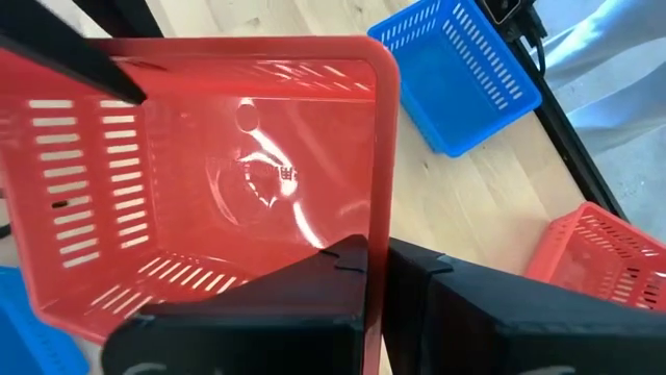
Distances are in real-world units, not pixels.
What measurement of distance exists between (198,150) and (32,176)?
0.07 metres

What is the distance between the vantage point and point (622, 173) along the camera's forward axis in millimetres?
1254

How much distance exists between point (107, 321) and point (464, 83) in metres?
0.40

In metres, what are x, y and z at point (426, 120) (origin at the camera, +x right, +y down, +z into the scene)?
(0.092, -0.072, 0.343)

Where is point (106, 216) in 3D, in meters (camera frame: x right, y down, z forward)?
(-0.120, 0.013, 0.175)

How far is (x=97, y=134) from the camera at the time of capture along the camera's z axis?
16.7cm

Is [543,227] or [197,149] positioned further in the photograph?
[543,227]

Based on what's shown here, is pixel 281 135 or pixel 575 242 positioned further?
pixel 575 242

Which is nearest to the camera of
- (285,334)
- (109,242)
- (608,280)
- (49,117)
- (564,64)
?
(285,334)

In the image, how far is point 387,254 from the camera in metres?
0.08

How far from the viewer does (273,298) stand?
4.5 cm

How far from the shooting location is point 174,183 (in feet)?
0.62

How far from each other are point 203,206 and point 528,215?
34.9cm

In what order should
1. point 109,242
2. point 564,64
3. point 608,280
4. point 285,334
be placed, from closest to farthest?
point 285,334, point 109,242, point 608,280, point 564,64

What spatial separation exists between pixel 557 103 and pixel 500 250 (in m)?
0.19

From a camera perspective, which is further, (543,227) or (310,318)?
(543,227)

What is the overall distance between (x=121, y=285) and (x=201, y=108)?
9.9 cm

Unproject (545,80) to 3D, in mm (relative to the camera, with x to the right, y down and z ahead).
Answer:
(249, -131, 396)

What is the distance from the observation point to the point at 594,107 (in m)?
0.71

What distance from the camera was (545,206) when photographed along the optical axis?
382mm

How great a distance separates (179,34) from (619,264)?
554 mm

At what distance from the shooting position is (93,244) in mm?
170

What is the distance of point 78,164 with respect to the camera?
6.35 inches
